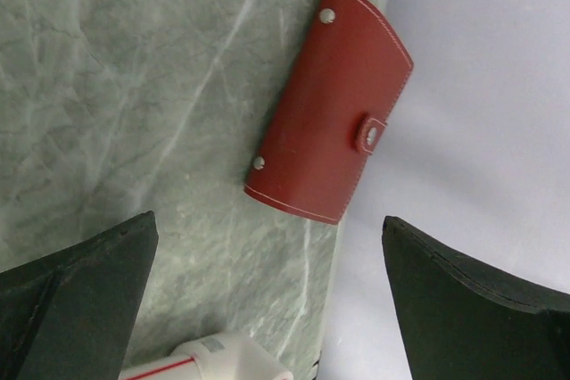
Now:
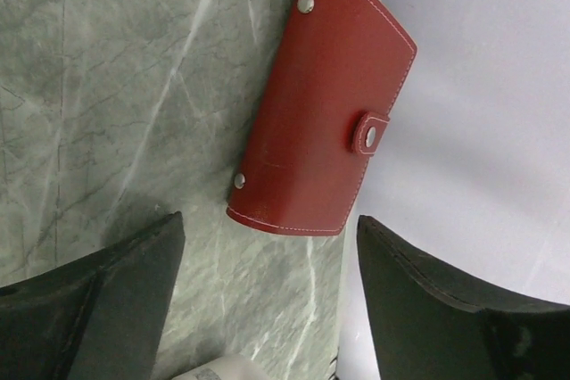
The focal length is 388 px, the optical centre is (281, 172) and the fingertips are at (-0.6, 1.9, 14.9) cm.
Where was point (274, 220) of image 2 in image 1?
[286, 200]
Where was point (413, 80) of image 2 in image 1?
[407, 93]
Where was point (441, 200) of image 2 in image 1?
[426, 204]
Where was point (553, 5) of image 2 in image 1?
[529, 38]
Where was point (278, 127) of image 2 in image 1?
[296, 117]
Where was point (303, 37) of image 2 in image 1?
[322, 43]
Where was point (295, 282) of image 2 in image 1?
[291, 271]
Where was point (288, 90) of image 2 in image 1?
[306, 87]
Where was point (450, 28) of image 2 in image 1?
[441, 51]
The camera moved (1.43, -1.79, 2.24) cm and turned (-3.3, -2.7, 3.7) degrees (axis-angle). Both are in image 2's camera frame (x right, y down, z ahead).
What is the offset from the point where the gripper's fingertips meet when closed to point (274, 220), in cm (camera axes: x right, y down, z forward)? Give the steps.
In image 1: (286, 200)
Lens distortion: small
Without the rotation = (286, 200) rotated by (3.3, 2.7, -3.7) degrees = (305, 177)
Disparity in y = 177 - 220 = -43 px
Pixels from centre = 177 - 172 = 5 px
Depth = (focal length * move down - pixels from centre * move ahead) / disparity = (388 * (-1.79) - 5 * 2.24) / (-43) = (-694.52 - 11.2) / (-43) = -705.72 / (-43) = 16.4 cm
Right of the camera = (x - centre x) * depth / focal length = (274 - 281) * 16.4 / 388 = -0.3 cm
Down from the camera = (y - centre y) * depth / focal length = (220 - 172) * 16.4 / 388 = 2.0 cm
From the fingertips = (right, down, depth) - fingertips = (-0.3, 2.0, 16.4) - (-0.6, 1.9, 14.9) = (0.3, 0.1, 1.5) cm
Between the fingers? maybe
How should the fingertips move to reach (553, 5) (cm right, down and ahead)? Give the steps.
In image 1: (529, 38)
Lens distortion: small
Without the rotation = (529, 38) rotated by (3.3, 2.7, -3.7) degrees = (551, -10)
Disparity in y = -10 - 5 = -15 px
Pixels from centre = -10 - 172 = -182 px
Depth = (focal length * move down - pixels from centre * move ahead) / disparity = (388 * (-1.79) - (-182) * 2.24) / (-15) = (-694.52 - (-407.68)) / (-15) = -286.84 / (-15) = 19.1 cm
Right of the camera ≈ 13.6 cm
Down from the camera ≈ -8.3 cm
From the fingertips = (right, down, depth) - fingertips = (13.6, -8.3, 19.1) - (-0.6, 1.9, 14.9) = (14.2, -10.2, 4.2) cm
Between the fingers? no
